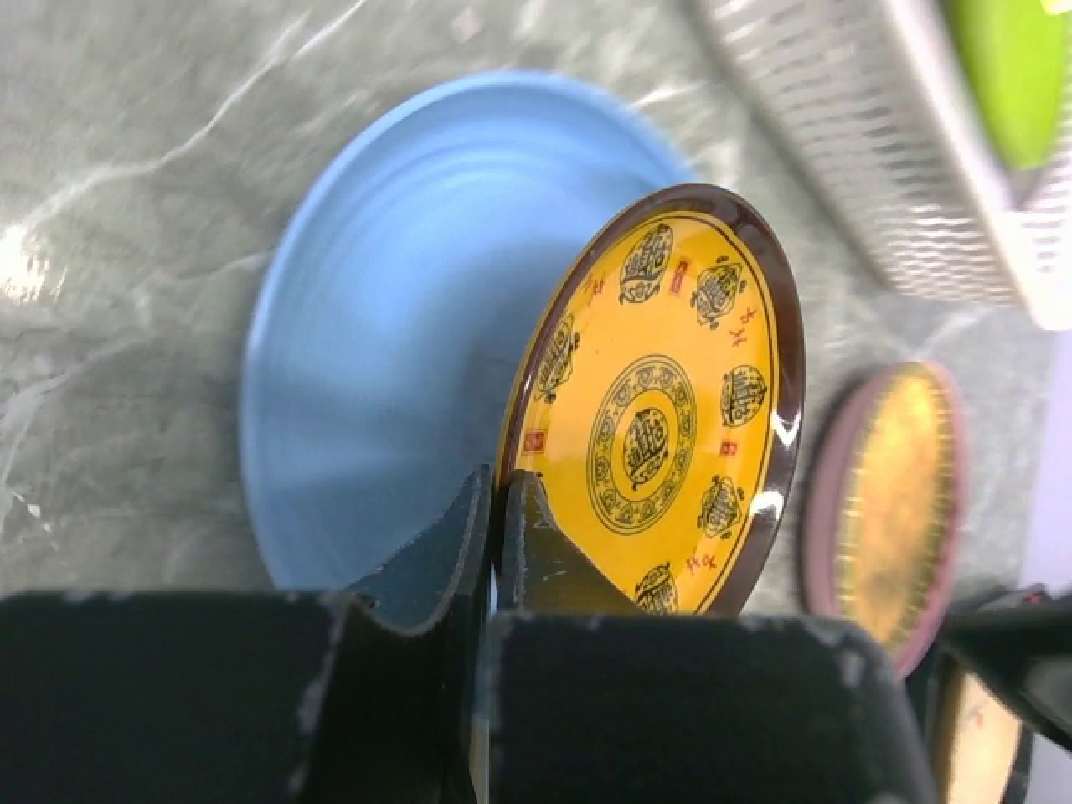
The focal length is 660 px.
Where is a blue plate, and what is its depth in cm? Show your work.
Location: (426, 252)
Endpoints: (256, 531), (574, 83)
Size in pixels = sqrt((574 - 256)^2 + (531 - 83)^2) = 549 px
Actual size: about 15.7 cm
Depth = focal length * actual size / size in pixels = 660 * 15.7 / 549 = 18.9 cm
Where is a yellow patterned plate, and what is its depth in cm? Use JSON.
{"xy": [657, 401], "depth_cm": 20.1}
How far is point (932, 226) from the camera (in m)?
0.314
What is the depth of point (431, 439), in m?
0.202
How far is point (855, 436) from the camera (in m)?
0.336
